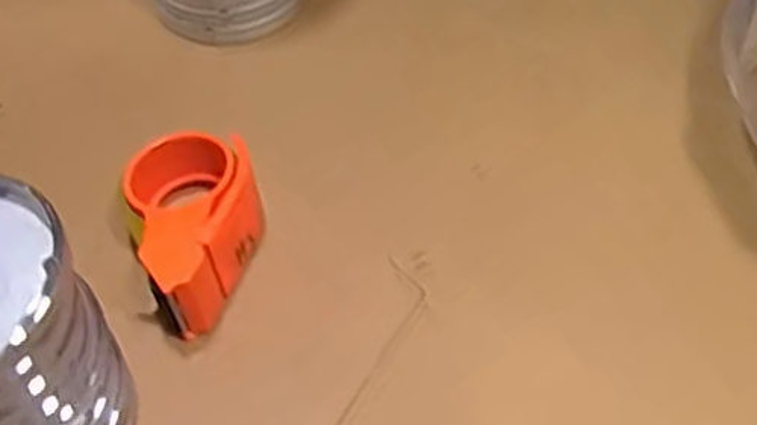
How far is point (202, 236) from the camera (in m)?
0.628
